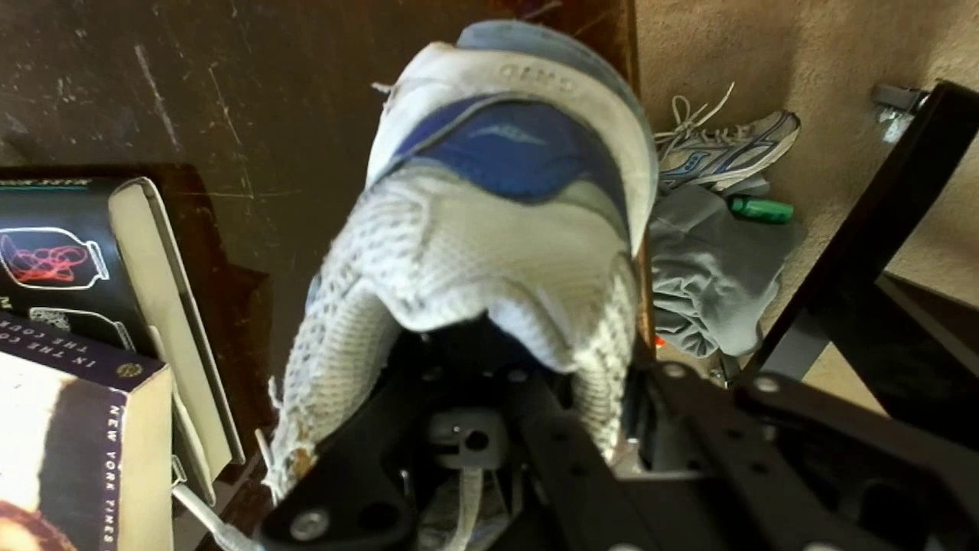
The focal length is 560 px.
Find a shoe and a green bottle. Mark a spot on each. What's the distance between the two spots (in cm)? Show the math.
Shoe: at (708, 158), depth ~ 84.0 cm
Green bottle: at (759, 209), depth ~ 90.6 cm
Offset in the image plane ~ 12.8 cm
Depth offset = 90.6 - 84.0 = 6.6 cm
Total distance = sqrt(offset in the image plane**2 + depth offset**2) = sqrt(12.8**2 + 6.6**2) = 14.4 cm
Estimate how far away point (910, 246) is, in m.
0.93
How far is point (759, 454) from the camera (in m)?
0.09
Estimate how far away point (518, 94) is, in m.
0.13
